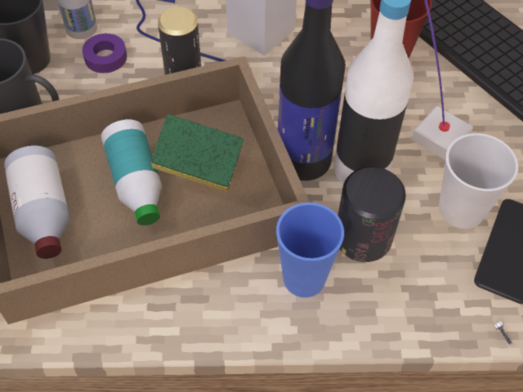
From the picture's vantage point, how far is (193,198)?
100.4 cm

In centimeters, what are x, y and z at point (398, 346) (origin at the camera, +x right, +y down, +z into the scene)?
(16.1, 17.7, 89.4)

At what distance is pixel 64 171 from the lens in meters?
1.026

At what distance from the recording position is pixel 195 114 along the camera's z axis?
108.2 centimetres

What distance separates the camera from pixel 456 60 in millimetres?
1133

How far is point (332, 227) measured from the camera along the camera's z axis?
87.6 centimetres

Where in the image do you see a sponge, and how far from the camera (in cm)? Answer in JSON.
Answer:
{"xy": [197, 152], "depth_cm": 94.4}

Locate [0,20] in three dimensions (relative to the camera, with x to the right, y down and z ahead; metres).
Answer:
(-0.379, -0.254, 1.103)

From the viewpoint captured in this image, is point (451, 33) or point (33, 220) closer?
point (33, 220)

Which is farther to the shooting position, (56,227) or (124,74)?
(124,74)

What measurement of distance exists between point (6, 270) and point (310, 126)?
406mm

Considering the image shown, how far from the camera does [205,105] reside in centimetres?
108.6

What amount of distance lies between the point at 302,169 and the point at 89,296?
317mm

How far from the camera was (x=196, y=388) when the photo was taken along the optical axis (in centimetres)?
173.0

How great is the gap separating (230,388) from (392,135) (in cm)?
98.0

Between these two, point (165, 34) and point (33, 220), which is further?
point (165, 34)

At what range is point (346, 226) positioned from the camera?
908 mm

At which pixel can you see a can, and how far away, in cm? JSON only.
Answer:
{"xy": [370, 212], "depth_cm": 86.7}

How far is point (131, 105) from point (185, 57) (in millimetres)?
99
